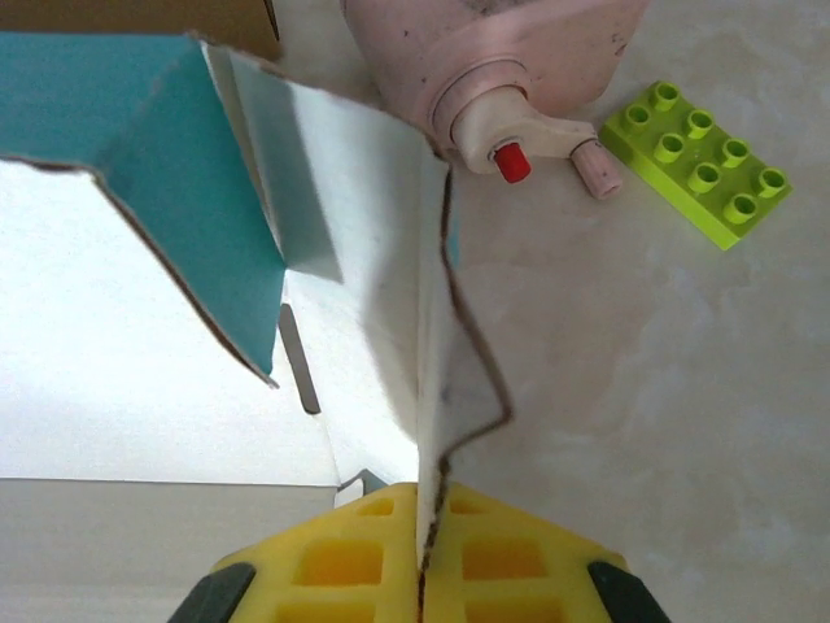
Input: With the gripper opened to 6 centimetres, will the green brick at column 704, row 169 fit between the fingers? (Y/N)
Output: Y
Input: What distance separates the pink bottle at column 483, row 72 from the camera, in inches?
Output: about 5.9 inches
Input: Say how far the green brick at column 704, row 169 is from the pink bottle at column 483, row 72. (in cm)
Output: about 8.8 centimetres
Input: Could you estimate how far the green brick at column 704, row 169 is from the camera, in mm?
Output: about 177 millimetres
